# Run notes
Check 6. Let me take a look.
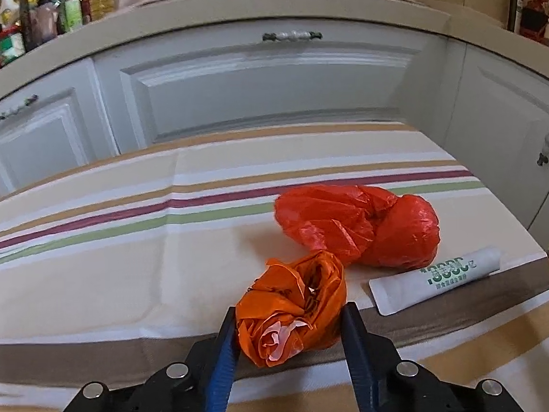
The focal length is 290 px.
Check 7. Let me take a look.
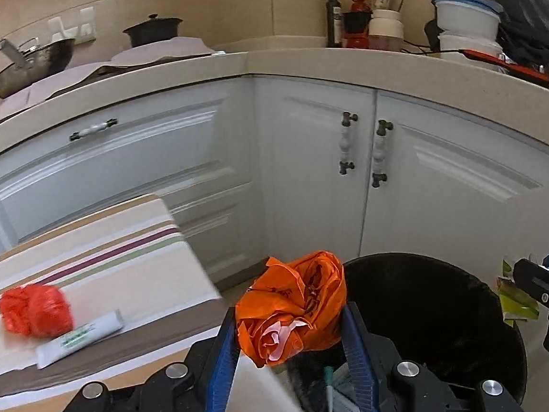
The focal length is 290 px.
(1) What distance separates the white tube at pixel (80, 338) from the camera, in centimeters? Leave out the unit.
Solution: 17.4
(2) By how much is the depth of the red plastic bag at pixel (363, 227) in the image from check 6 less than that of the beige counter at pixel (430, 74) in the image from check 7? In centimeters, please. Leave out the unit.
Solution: 14.0
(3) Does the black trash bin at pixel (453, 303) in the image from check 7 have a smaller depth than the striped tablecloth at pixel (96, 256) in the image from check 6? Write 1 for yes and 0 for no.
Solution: 0
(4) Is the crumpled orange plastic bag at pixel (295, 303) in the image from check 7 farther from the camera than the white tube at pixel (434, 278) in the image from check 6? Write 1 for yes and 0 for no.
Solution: 0
